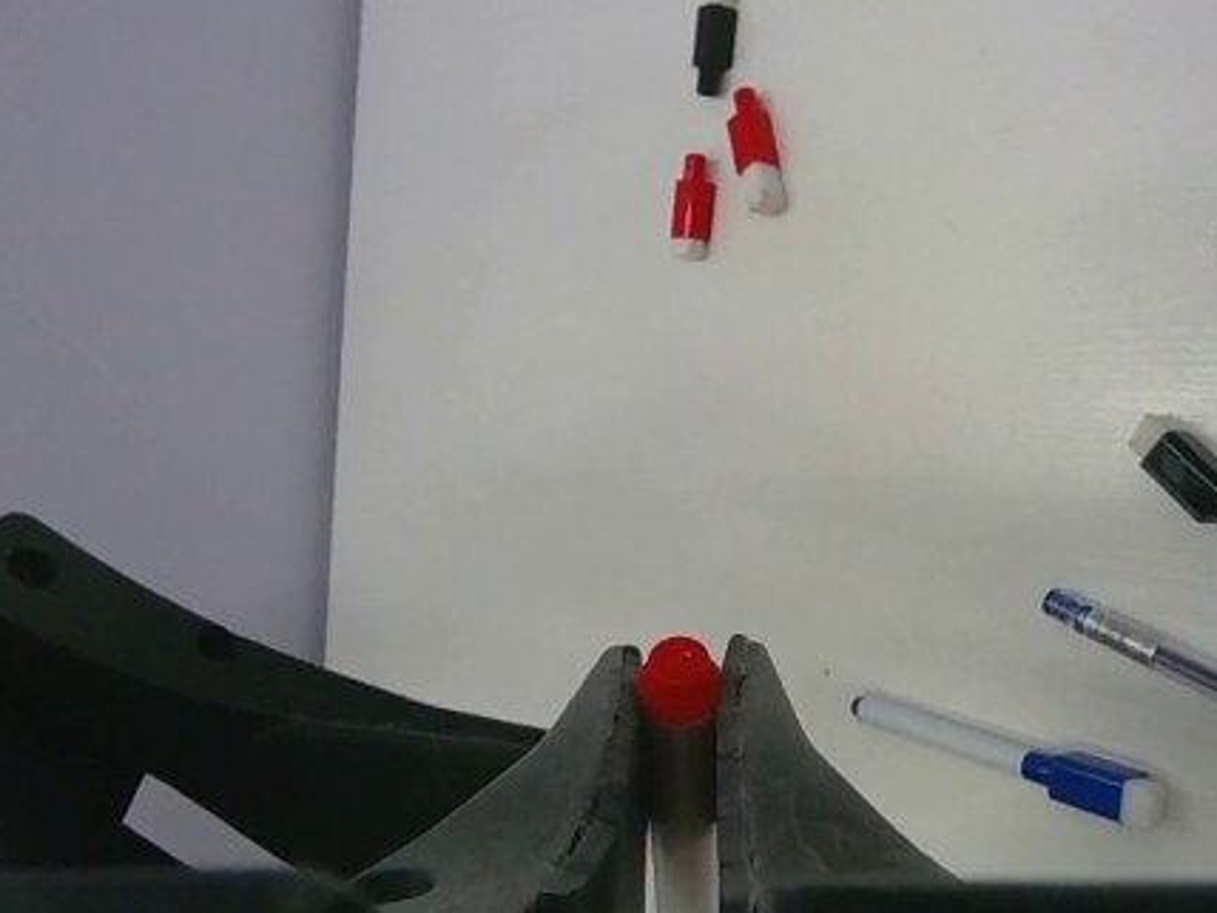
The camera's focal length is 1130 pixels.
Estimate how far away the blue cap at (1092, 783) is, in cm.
30.4
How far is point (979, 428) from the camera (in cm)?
34.3
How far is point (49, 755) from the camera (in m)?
0.188
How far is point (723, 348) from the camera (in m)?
0.443
